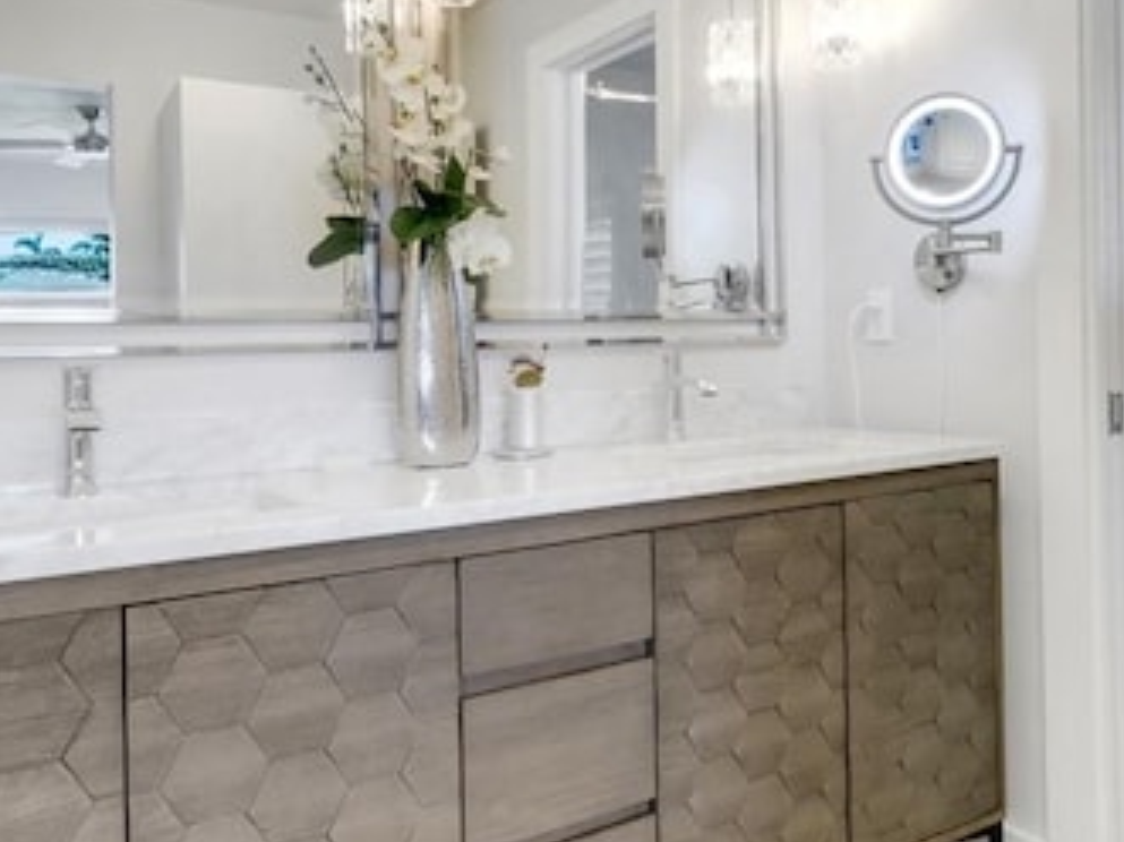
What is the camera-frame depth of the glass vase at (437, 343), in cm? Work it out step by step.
Opposite edges: (439, 246), (437, 468)
Actual span across the line of sight ≈ 37.9 cm
Span in pixels = √((439 - 437)² + (468 - 246)²) = 222 px
Focal length ≈ 1030 px
Depth = focal length · actual span / span in pixels = 1030 · 37.9 / 222 = 175.8 cm
